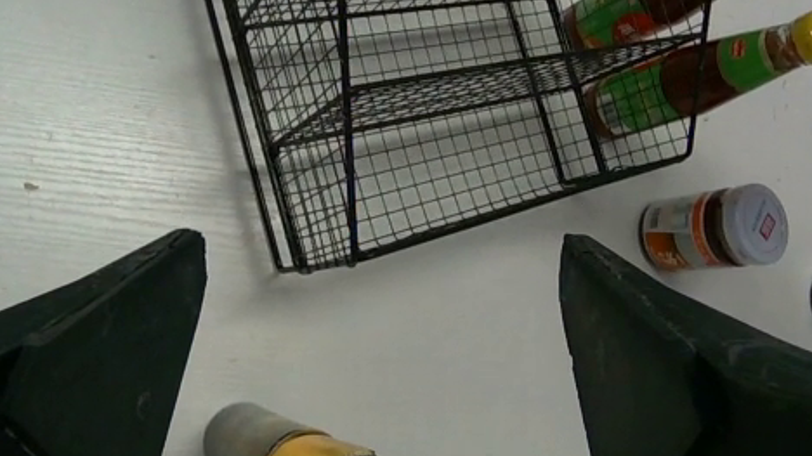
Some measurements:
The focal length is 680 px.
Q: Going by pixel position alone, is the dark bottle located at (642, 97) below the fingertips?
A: no
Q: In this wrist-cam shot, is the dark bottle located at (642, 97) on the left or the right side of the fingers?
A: right
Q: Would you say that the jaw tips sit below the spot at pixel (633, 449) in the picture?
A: no
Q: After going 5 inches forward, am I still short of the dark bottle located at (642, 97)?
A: yes
